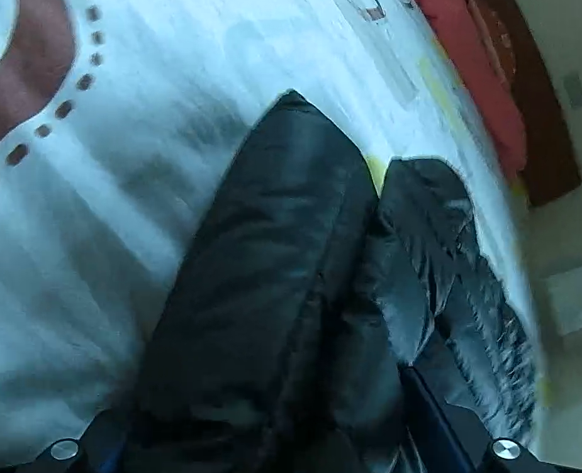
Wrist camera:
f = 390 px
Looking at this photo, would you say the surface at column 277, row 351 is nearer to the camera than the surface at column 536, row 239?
Yes
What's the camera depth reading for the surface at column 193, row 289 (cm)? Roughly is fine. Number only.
10
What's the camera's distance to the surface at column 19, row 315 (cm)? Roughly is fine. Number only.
7
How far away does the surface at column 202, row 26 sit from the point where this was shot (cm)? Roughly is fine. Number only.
15
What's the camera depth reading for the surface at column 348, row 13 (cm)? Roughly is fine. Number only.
34
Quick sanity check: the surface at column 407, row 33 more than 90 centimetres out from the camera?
No
